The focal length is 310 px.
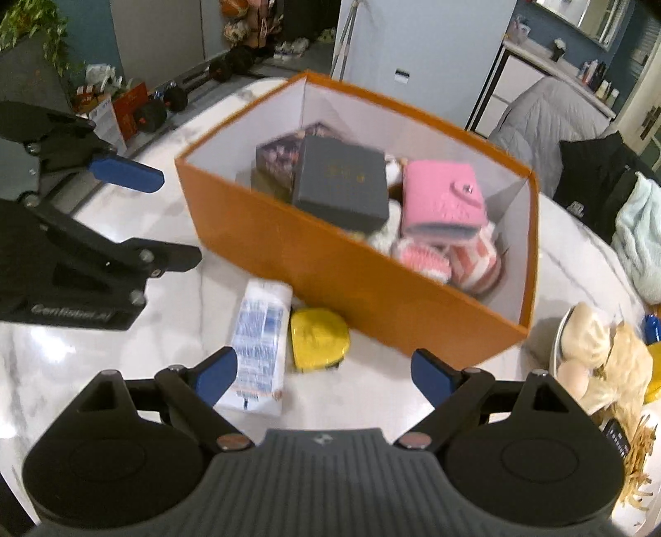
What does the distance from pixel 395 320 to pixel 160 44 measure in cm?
248.6

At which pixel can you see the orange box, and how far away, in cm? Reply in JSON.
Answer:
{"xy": [339, 273], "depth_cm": 22.6}

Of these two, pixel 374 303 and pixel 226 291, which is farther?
pixel 226 291

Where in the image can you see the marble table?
(103, 364)

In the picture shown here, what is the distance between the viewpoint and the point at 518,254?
9.90 inches

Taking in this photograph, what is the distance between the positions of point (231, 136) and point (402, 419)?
1.023 ft

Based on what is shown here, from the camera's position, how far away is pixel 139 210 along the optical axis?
1.089ft

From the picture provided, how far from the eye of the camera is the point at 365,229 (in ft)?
0.833

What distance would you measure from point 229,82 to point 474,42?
5.835 ft

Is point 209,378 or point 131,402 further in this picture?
point 209,378

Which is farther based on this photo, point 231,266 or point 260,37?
point 260,37

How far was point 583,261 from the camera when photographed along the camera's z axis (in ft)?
1.280

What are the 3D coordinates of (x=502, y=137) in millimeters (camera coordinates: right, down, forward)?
(518, -421, 751)

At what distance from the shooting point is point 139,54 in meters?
1.391

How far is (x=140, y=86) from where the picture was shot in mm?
1384

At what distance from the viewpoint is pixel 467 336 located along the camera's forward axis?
208mm

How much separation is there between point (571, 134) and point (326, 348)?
867 mm

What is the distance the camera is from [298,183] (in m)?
0.231

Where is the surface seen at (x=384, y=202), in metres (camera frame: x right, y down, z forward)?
(0.044, -0.061, 0.243)
